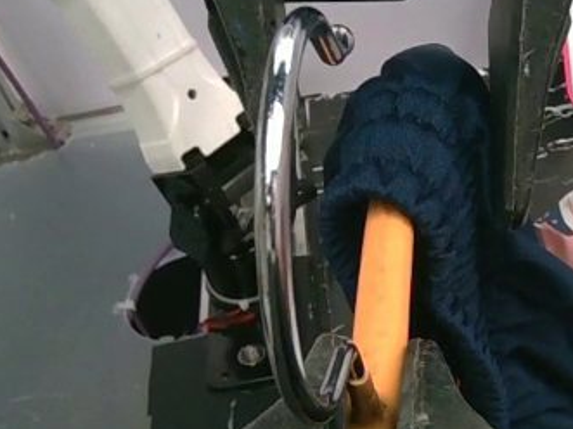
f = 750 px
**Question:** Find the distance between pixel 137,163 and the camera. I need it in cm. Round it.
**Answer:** 78 centimetres.

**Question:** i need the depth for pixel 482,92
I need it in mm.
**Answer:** 190 millimetres.

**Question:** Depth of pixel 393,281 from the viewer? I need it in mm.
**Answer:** 149 millimetres.

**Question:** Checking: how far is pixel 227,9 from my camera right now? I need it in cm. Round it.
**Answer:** 17 centimetres.

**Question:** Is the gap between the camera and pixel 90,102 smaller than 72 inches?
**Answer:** Yes.

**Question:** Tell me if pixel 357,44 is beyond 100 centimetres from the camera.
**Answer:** No.

